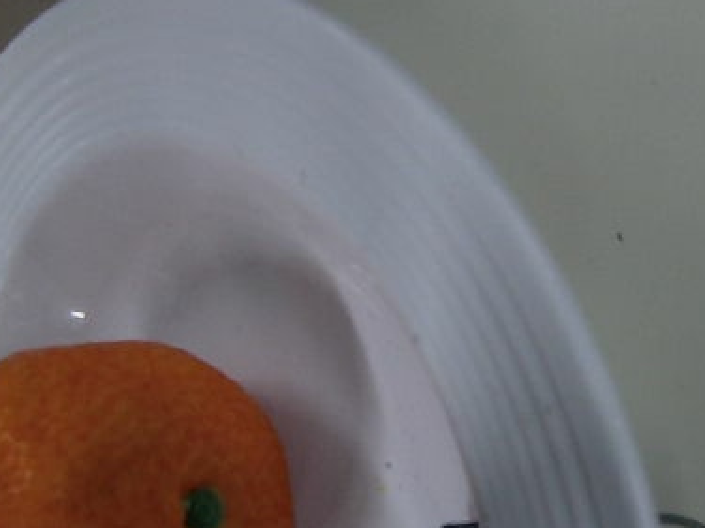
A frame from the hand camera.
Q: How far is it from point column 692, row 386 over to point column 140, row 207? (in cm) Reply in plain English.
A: Between point column 692, row 386 and point column 140, row 207, the distance is 13.4 cm.
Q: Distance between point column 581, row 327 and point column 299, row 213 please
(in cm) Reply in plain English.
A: Between point column 581, row 327 and point column 299, row 213, the distance is 7.6 cm.
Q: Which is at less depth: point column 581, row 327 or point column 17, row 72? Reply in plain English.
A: Point column 581, row 327 and point column 17, row 72 differ in depth, and the closer of them is point column 581, row 327.
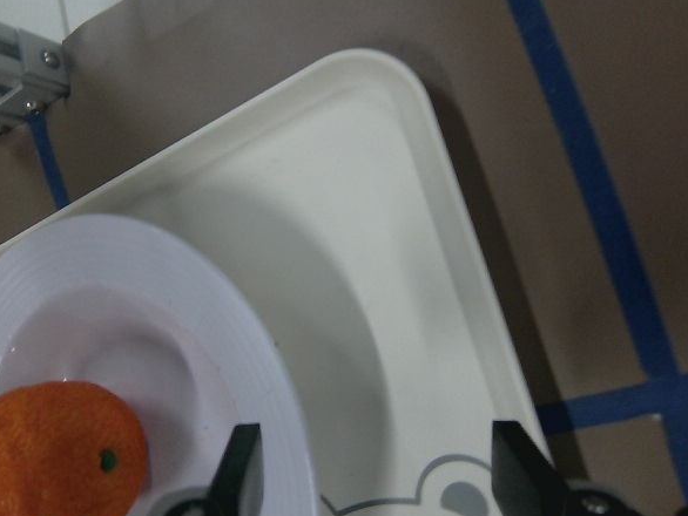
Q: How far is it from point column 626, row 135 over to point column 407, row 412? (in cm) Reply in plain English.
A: Between point column 626, row 135 and point column 407, row 412, the distance is 12.3 cm.
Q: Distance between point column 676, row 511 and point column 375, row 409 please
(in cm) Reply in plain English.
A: Between point column 676, row 511 and point column 375, row 409, the distance is 10.3 cm.
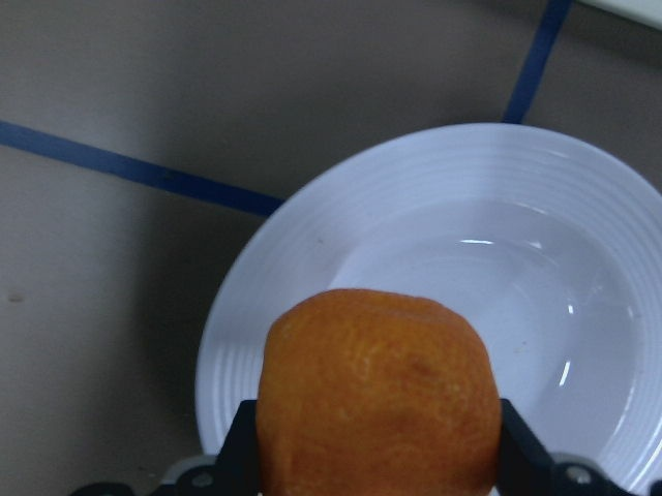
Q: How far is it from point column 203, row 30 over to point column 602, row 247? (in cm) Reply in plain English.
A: Between point column 203, row 30 and point column 602, row 247, the distance is 19.3 cm.
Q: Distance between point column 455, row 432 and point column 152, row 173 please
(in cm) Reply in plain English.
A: Between point column 455, row 432 and point column 152, row 173, the distance is 16.2 cm.
